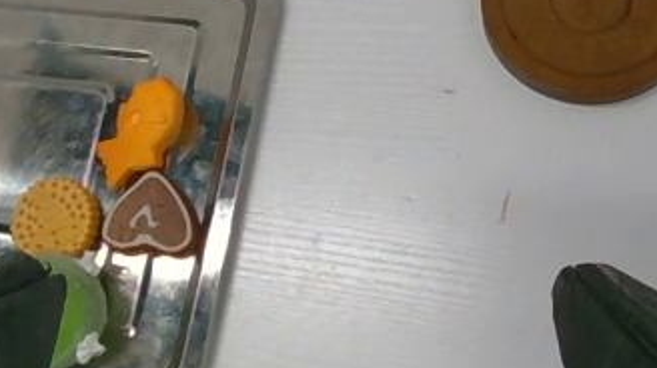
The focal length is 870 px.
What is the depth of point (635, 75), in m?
0.419
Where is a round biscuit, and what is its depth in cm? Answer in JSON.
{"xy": [59, 217], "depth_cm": 45.1}
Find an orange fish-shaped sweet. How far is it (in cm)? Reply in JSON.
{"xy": [149, 131], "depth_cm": 45.0}
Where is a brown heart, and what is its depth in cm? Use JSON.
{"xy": [153, 213], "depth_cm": 44.4}
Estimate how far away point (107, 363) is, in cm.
43.6
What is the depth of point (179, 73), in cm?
47.4
